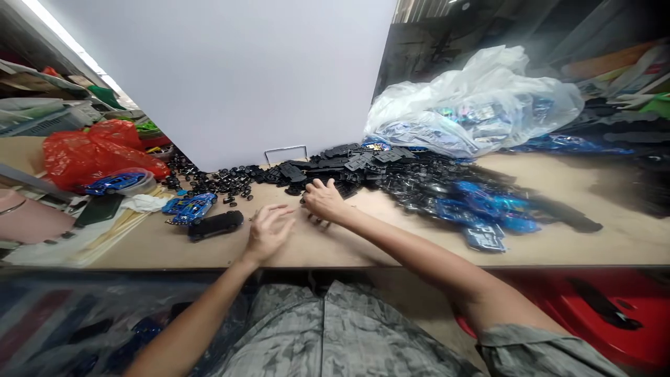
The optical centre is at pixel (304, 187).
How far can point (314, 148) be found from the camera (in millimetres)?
612

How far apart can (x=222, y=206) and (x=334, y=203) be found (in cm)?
33.5

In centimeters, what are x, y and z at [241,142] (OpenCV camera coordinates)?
(-23.2, -22.1, 59.9)

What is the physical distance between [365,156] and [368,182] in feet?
0.441

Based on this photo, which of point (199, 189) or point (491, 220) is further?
point (199, 189)

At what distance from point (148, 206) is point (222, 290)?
39.4 centimetres

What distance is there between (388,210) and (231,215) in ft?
1.355

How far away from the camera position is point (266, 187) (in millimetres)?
530

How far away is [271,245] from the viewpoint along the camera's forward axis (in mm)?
299

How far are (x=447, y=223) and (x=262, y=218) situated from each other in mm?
445

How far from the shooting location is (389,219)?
0.419 meters

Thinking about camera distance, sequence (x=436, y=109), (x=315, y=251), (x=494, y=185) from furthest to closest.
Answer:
(x=436, y=109) → (x=494, y=185) → (x=315, y=251)

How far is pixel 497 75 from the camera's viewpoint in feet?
2.033

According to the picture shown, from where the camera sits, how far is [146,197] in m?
0.475

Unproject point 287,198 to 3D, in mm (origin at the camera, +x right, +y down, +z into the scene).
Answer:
(-51, 43, 479)

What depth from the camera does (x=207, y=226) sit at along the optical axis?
1.284 feet

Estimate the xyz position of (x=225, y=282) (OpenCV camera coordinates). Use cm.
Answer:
(-13.3, 21.1, 27.3)

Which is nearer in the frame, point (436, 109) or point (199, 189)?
point (199, 189)

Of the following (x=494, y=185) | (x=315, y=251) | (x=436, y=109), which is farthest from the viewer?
(x=436, y=109)

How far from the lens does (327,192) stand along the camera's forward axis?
35.4 cm

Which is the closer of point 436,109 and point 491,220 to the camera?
point 491,220

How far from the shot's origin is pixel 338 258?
34.2cm

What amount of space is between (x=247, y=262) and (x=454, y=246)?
43.7 cm
